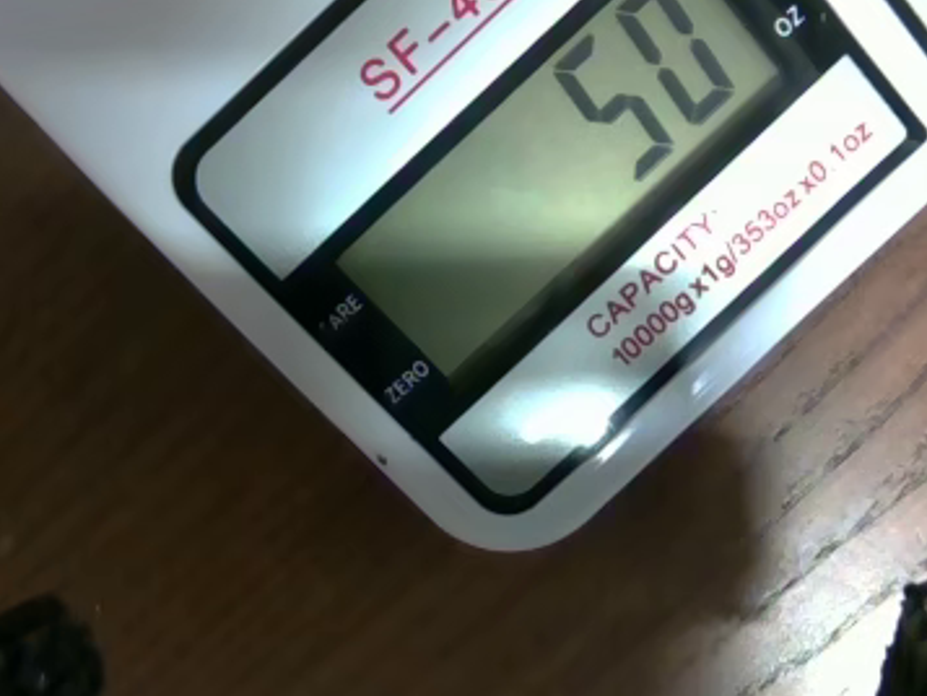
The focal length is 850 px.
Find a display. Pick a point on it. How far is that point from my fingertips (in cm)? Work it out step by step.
Where the fingertips would meet: at (489, 660), depth ≈ 9.5 cm
Display: at (621, 110), depth ≈ 9.5 cm
Forward = object depth - fingertip depth = 9.5 - 9.5 = 0.0 cm
Right of the fingertips ≈ 1.5 cm
Down from the fingertips ≈ -6.2 cm
Total distance = √(forward² + right² + down²) = √(0.0² + 1.5² + (-6.2)²) = 6.4 cm
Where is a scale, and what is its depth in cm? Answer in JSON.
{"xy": [518, 136], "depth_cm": 9.4}
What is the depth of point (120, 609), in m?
0.116
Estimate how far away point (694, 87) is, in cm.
9.5
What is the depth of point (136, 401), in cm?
11.4
